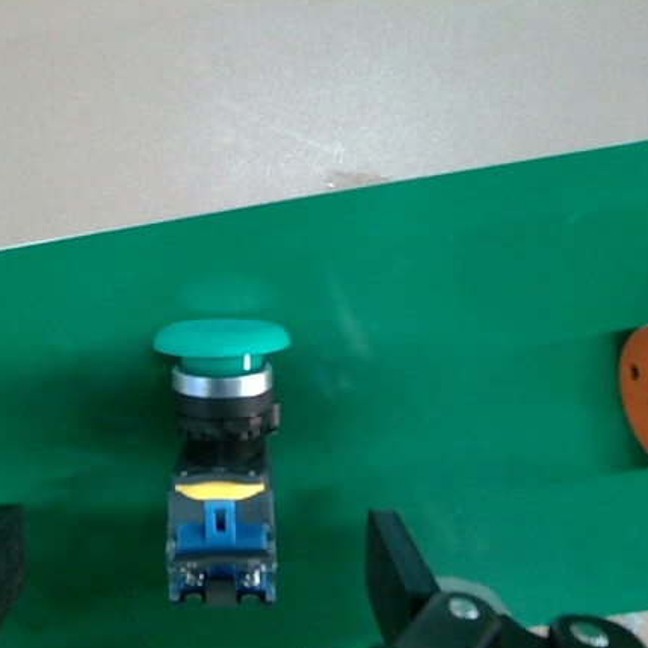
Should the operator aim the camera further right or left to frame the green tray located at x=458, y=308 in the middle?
Right

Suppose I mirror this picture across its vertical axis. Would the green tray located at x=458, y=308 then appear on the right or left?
Left

